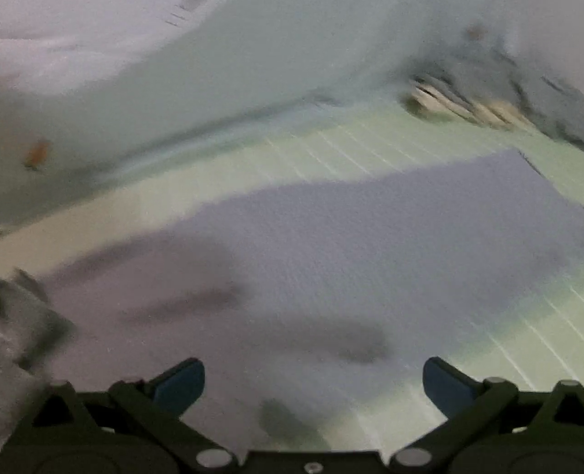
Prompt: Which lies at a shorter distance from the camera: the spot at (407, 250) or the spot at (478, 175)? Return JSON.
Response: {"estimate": "spot at (407, 250)"}

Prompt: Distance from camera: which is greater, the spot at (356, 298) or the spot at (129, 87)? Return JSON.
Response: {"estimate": "spot at (129, 87)"}

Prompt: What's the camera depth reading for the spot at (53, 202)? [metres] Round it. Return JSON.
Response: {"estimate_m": 0.50}

